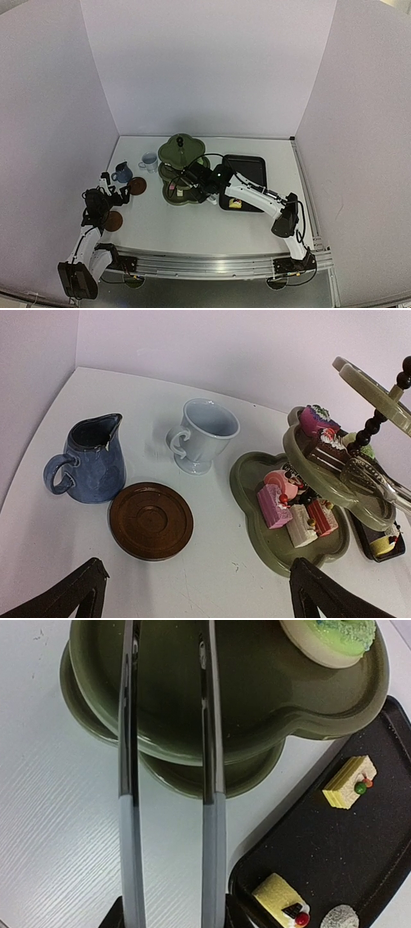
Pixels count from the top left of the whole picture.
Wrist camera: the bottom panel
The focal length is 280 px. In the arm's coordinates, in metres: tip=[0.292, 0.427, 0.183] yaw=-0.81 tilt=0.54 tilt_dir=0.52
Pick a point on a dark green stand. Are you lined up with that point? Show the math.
Dark green stand: pixel (282, 700)
Spot straight below the gripper: (151, 829)
Offset right in the picture ~ 0.069 m
Offset up in the picture ~ 0.092 m
Picture right, in the arm's axes = (cos(yaw), sin(yaw)) = (cos(-0.81), sin(-0.81)) = (0.689, -0.724)
Picture up, in the arm's axes = (-sin(yaw), cos(yaw)) = (0.724, 0.689)
Move = offset right * picture right + offset up * picture up = 0.069 * (0.689, -0.724) + 0.092 * (0.724, 0.689) = (0.114, 0.013) m
Target = tip + move = (0.292, 0.427) + (0.114, 0.013) = (0.406, 0.440) m
Distance to move = sqrt(0.114**2 + 0.013**2) = 0.115 m
Lined up (within 0.02 m)? 0.115 >= 0.02, so no
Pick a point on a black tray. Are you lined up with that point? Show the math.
Black tray: pixel (388, 840)
Spot straight below the gripper: (151, 829)
Offset right in the picture ~ 0.336 m
Offset up in the picture ~ -0.048 m
Picture right, in the arm's axes = (cos(yaw), sin(yaw)) = (cos(-0.81), sin(-0.81)) = (0.689, -0.724)
Picture up, in the arm's axes = (-sin(yaw), cos(yaw)) = (0.724, 0.689)
Move = offset right * picture right + offset up * picture up = 0.336 * (0.689, -0.724) + (-0.048) * (0.724, 0.689) = (0.197, -0.276) m
Target = tip + move = (0.292, 0.427) + (0.197, -0.276) = (0.489, 0.151) m
Distance to move = sqrt(0.197**2 + (-0.276)**2) = 0.339 m
Lined up (within 0.02 m)? 0.339 >= 0.02, so no
